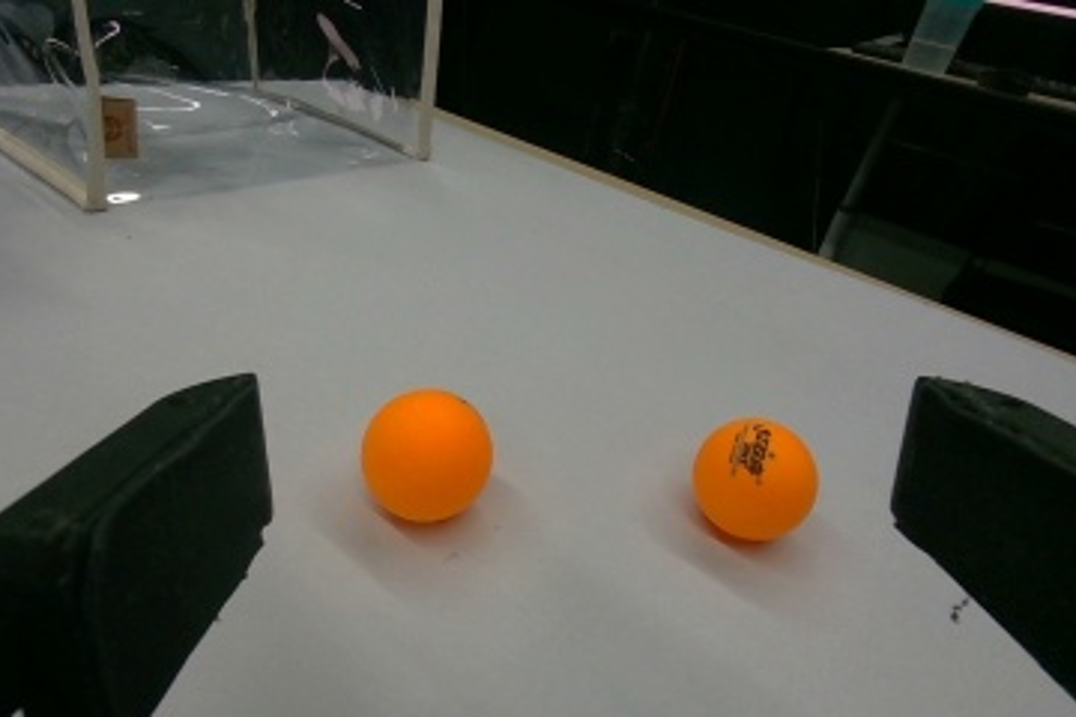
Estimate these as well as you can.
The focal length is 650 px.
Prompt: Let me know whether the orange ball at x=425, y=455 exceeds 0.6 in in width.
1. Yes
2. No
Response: 1

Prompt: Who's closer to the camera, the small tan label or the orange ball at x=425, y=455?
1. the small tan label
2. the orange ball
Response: 2

